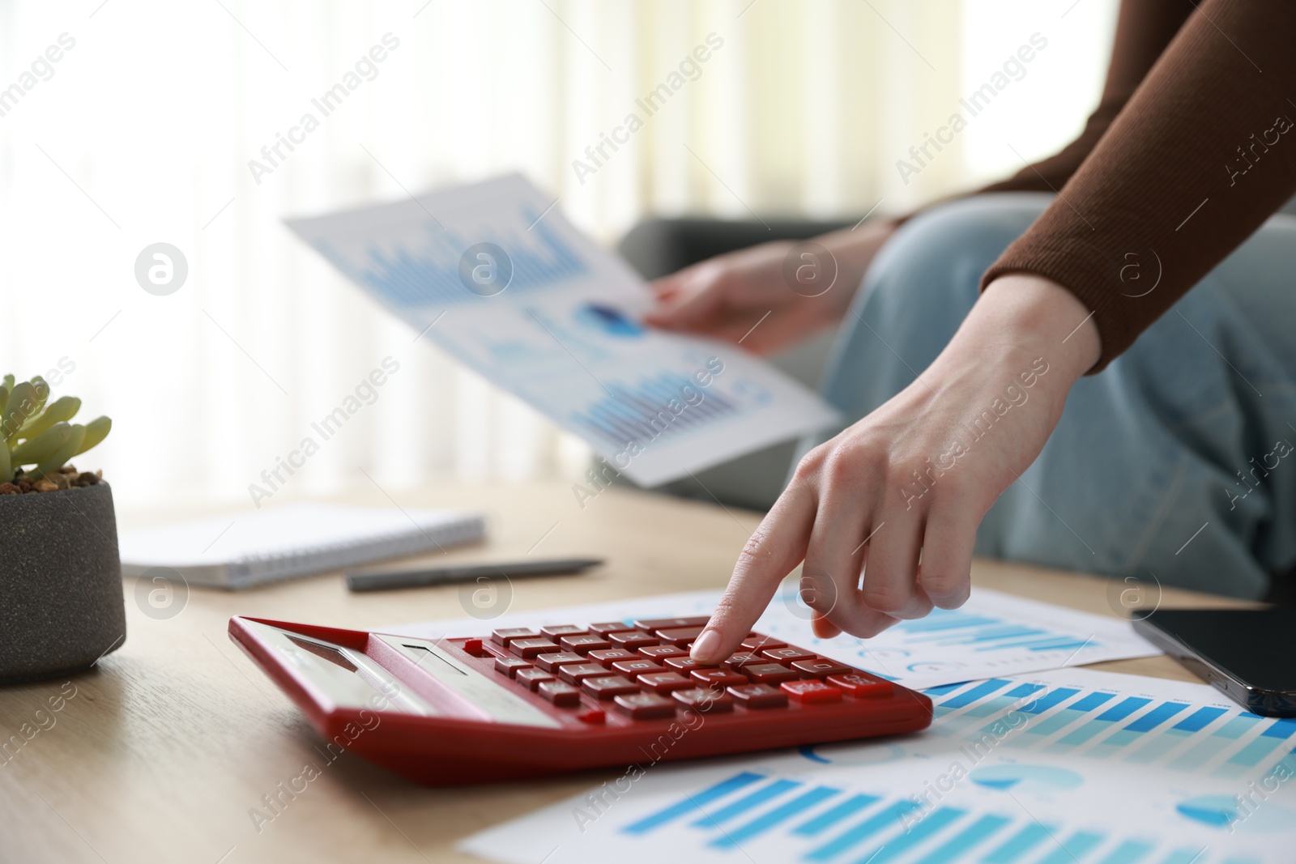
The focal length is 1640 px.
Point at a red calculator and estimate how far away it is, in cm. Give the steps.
Location: (567, 695)
Opposite edges: (230, 632), (930, 705)
Size in the image = sqrt((930 - 230)**2 + (705 - 632)**2) = 704 px
Physical size ~ 19.5 cm
Depth = focal length * physical size / size in the image = 1640 * 19.5 / 704 = 45.4 cm
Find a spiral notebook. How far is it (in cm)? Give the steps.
Location: (292, 543)
Opposite edges: (123, 556), (483, 525)
Size in the image = sqrt((483 - 123)**2 + (556 - 525)**2) = 361 px
Physical size ~ 15.5 cm
Depth = focal length * physical size / size in the image = 1640 * 15.5 / 361 = 70.4 cm
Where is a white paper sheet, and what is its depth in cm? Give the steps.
Location: (889, 652)
Opposite edges: (397, 626), (1155, 652)
Size in the image = sqrt((1155 - 397)**2 + (652 - 626)**2) = 758 px
Physical size ~ 26.2 cm
Depth = focal length * physical size / size in the image = 1640 * 26.2 / 758 = 56.7 cm
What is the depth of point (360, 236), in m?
0.760
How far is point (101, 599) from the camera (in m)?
0.511
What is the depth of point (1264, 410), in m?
0.687
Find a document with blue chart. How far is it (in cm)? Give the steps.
Location: (564, 326)
Opposite edges: (292, 222), (782, 440)
Size in the image = sqrt((782 - 292)**2 + (440 - 222)**2) = 536 px
Physical size ~ 25.1 cm
Depth = focal length * physical size / size in the image = 1640 * 25.1 / 536 = 76.8 cm
